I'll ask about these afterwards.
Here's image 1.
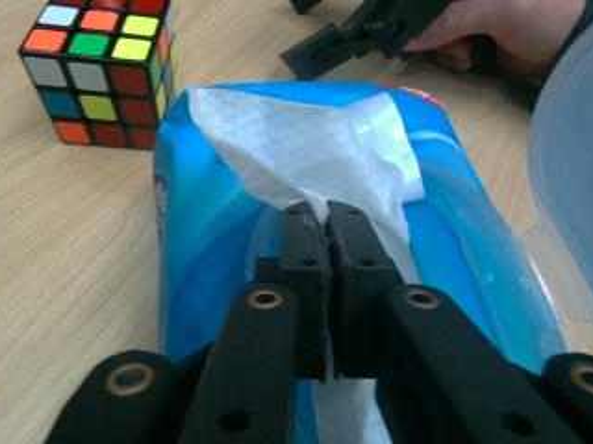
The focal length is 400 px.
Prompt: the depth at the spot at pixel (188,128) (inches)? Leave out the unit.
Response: 5.7

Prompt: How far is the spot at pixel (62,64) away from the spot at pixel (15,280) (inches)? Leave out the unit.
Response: 3.8

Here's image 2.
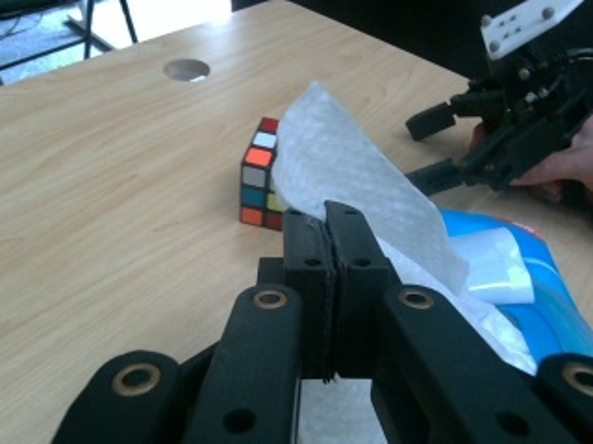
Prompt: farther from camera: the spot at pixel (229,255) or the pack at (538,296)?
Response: spot at pixel (229,255)

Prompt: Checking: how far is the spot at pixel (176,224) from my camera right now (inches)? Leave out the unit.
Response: 11.3

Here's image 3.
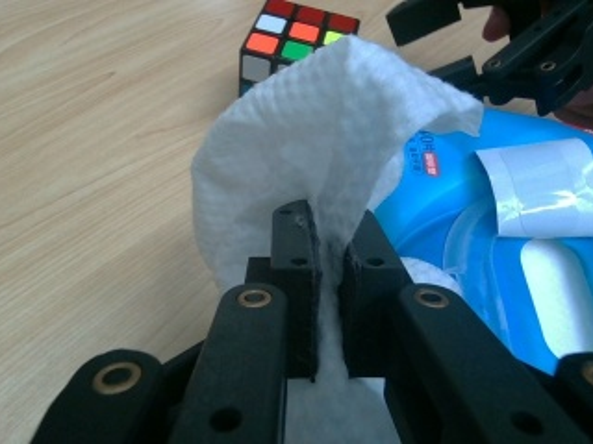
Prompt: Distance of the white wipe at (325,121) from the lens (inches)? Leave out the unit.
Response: 3.6

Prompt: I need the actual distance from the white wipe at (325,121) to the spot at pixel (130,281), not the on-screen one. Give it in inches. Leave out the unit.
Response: 5.4

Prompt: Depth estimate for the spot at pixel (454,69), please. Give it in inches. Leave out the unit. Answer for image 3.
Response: 7.5

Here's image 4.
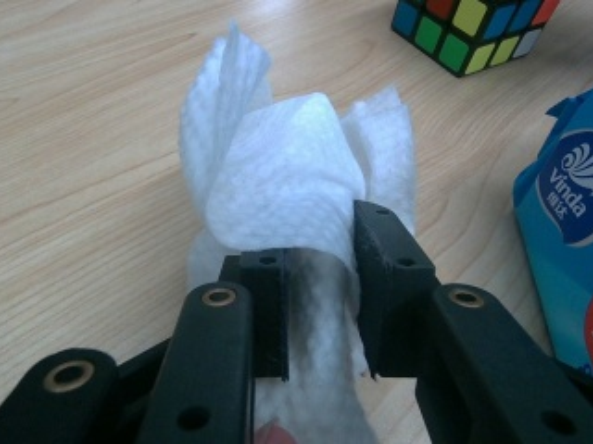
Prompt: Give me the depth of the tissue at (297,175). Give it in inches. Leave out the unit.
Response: 3.8

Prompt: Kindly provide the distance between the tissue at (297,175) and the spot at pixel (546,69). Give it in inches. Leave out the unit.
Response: 7.8

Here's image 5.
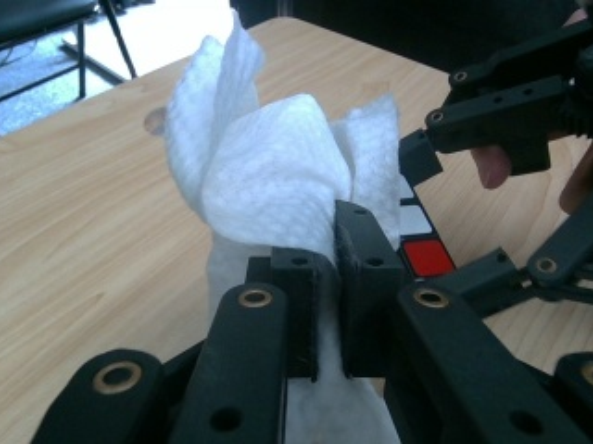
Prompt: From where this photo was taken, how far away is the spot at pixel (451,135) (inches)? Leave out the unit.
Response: 6.9

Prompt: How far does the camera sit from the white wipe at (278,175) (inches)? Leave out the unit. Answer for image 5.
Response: 3.5

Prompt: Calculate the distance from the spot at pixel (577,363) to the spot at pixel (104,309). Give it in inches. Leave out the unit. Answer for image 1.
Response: 6.5

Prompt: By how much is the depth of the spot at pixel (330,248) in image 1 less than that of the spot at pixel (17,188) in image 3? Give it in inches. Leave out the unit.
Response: 4.4

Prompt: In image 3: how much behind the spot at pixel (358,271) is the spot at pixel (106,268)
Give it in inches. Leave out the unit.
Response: 4.3

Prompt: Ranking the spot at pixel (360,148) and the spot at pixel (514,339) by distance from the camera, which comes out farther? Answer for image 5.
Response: spot at pixel (514,339)

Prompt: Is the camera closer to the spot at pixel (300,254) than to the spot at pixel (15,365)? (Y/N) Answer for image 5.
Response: Y

